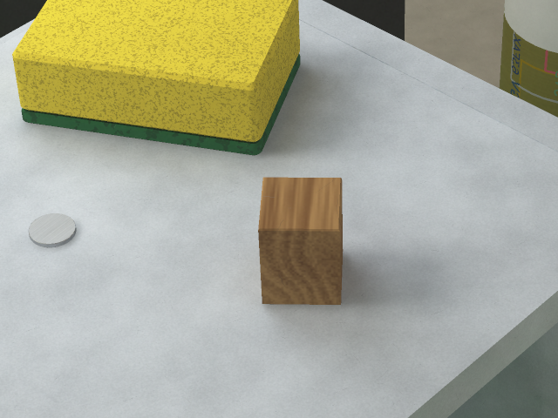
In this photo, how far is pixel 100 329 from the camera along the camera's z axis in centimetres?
63.7

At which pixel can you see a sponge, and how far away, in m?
[161, 69], 0.697 m

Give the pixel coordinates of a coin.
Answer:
[52, 230]

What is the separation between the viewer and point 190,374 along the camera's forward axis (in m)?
0.618

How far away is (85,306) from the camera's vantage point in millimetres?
646

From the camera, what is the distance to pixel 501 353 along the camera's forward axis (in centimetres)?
63.2

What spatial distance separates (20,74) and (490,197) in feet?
0.643

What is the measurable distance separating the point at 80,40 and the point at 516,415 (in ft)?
0.891

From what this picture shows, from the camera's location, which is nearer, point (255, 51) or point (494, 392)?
point (255, 51)

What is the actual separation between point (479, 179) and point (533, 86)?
0.312 m

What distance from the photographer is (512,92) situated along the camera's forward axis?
101.3 centimetres

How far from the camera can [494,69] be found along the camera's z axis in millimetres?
2815

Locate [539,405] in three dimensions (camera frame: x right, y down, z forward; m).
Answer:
(0.118, 0.089, 0.799)

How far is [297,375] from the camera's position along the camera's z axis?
0.616 metres

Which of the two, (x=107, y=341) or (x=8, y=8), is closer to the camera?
(x=107, y=341)

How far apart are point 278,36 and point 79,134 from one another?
0.091m

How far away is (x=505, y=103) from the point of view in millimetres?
730

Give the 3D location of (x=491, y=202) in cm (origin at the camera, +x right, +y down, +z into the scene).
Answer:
(8.2, -0.3, 68.3)

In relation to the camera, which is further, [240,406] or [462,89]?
[462,89]
